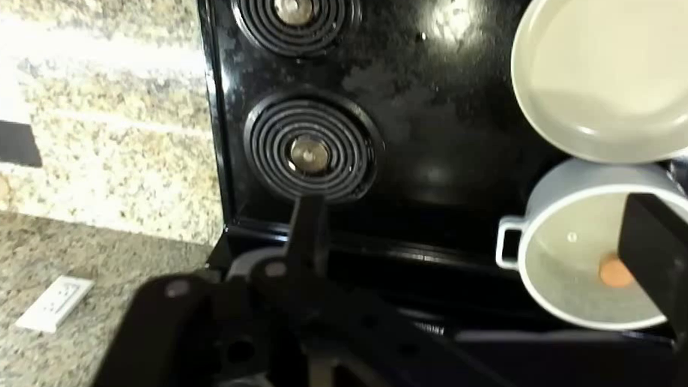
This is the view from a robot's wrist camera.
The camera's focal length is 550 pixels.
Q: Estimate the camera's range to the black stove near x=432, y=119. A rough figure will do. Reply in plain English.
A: Looking through the camera, the black stove near x=432, y=119 is about 81 cm away.
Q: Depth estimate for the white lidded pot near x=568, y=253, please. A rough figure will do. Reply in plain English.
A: The distance from the camera to the white lidded pot near x=568, y=253 comes out to 78 cm.
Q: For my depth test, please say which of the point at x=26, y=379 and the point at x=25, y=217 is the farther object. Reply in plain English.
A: Given the point at x=26, y=379 and the point at x=25, y=217, the farther one from the lens is the point at x=25, y=217.
